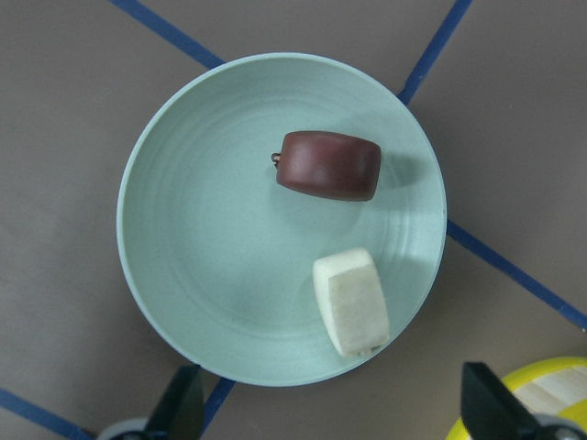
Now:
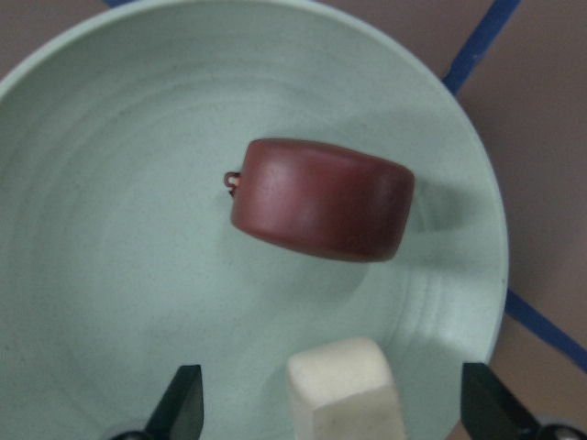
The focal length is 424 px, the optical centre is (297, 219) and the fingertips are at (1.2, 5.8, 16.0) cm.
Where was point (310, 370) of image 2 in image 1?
[325, 261]
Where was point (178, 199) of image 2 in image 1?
[245, 172]
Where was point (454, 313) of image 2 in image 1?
[417, 238]
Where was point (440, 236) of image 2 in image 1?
[405, 190]
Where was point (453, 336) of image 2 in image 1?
[418, 253]
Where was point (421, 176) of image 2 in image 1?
[390, 152]
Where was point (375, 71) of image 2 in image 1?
[355, 91]
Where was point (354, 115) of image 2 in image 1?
[345, 118]
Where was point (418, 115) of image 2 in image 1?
[383, 114]
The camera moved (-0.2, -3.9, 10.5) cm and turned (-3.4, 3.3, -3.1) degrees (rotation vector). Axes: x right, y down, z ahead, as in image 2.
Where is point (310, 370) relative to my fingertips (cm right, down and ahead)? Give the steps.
Same point in image 1: (325, 261)
Lens distortion: small
Without the rotation = (325, 261) rotated by (3.4, -3.3, 3.1) degrees = (299, 236)
Shift in y = 236 - 370 = -134 px
Pixels from centre = 236 - 219 = 17 px
Depth = (focal length * move down - pixels from centre * move ahead) / shift = (424 * (-3.9) - 17 * 10.5) / (-134) = (-1653.6 - 178.5) / (-134) = -1832.1 / (-134) = 13.7 cm
Right of the camera = (x - centre x) * depth / focal length = (310 - 297) * 13.7 / 424 = 0.4 cm
Down from the camera = (y - centre y) * depth / focal length = (370 - 219) * 13.7 / 424 = 4.9 cm
From the fingertips = (right, down, depth) - fingertips = (0.4, 4.9, 13.7) - (1.2, 5.8, 16.0) = (-0.8, -0.9, -2.3) cm
Between the fingers? maybe
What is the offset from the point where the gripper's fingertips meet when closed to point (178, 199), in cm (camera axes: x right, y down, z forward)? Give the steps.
Same point in image 1: (245, 172)
Lens distortion: small
Without the rotation = (245, 172) rotated by (3.4, -3.3, 3.1) degrees = (223, 142)
Shift in y = 142 - 199 = -57 px
Pixels from centre = 142 - 219 = -77 px
Depth = (focal length * move down - pixels from centre * move ahead) / shift = (424 * (-3.9) - (-77) * 10.5) / (-57) = (-1653.6 - (-808.5)) / (-57) = -845.1 / (-57) = 14.8 cm
Right of the camera = (x - centre x) * depth / focal length = (178 - 297) * 14.8 / 424 = -4.2 cm
Down from the camera = (y - centre y) * depth / focal length = (199 - 219) * 14.8 / 424 = -0.7 cm
From the fingertips = (right, down, depth) - fingertips = (-4.2, -0.7, 14.8) - (1.2, 5.8, 16.0) = (-5.4, -6.5, -1.2) cm
Between the fingers? no
